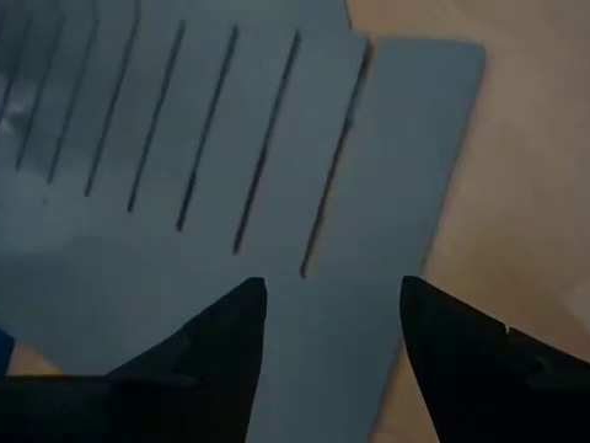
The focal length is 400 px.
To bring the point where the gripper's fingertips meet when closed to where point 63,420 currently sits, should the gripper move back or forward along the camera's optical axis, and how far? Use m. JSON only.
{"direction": "back", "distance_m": 0.074}

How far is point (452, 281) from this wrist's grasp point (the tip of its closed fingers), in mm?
48

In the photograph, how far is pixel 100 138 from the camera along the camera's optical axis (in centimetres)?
20.8

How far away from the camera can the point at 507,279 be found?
4.98 inches

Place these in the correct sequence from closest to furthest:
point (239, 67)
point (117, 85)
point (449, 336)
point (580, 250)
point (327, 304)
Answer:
point (449, 336)
point (580, 250)
point (327, 304)
point (239, 67)
point (117, 85)

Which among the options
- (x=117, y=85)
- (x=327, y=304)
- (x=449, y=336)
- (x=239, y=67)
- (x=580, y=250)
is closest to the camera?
(x=449, y=336)

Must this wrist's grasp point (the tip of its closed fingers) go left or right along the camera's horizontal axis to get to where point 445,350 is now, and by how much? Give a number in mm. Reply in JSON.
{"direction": "right", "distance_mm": 19}

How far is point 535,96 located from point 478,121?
1.9 centimetres

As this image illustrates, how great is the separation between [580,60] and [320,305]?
0.120 metres

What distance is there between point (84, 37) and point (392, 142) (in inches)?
7.30

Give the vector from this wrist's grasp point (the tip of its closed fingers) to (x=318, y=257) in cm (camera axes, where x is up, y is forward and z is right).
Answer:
(0.6, 4.3, -0.3)

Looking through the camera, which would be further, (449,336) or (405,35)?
(405,35)

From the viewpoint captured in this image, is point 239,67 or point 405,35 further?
point 239,67

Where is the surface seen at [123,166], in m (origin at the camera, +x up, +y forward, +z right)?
(0.027, 0.199, -0.085)

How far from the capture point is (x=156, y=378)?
0.183 ft

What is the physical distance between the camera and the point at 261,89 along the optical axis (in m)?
0.172

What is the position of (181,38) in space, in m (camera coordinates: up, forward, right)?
(0.088, 0.193, -0.055)

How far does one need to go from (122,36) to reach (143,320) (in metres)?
0.147

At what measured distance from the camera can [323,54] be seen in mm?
162

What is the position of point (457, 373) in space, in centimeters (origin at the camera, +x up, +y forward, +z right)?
(-2.9, 7.6, 3.2)

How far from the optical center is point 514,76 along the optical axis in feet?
0.436

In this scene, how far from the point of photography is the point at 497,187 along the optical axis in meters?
0.131

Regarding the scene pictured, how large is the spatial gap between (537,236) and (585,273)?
0.017m

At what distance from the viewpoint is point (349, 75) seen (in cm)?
15.7

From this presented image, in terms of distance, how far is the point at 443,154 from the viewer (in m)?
0.139

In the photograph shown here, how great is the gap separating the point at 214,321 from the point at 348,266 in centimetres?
8.0

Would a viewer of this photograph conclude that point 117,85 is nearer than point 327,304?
No
